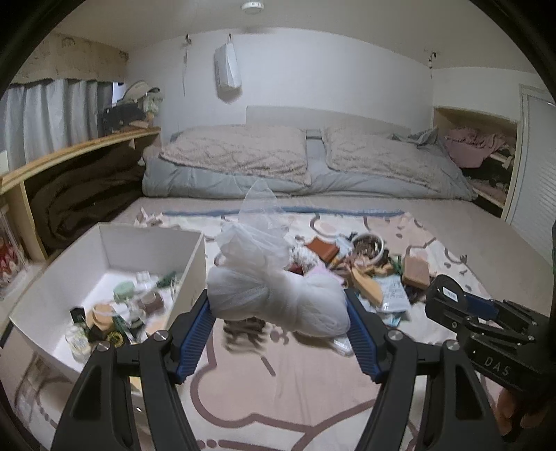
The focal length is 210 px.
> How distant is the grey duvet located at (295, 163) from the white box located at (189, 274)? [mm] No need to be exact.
768 millimetres.
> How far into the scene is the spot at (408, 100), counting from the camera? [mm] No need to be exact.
1077 millimetres.
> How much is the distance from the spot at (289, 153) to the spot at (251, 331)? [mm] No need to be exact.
838 millimetres.
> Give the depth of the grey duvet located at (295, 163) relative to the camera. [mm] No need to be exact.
912 millimetres.
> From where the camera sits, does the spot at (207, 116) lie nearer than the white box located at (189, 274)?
No.
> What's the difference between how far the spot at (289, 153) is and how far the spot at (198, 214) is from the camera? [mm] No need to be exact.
281 millimetres.
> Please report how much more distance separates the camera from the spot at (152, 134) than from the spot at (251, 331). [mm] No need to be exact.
746 millimetres.
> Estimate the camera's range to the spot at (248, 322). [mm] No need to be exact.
283 millimetres.
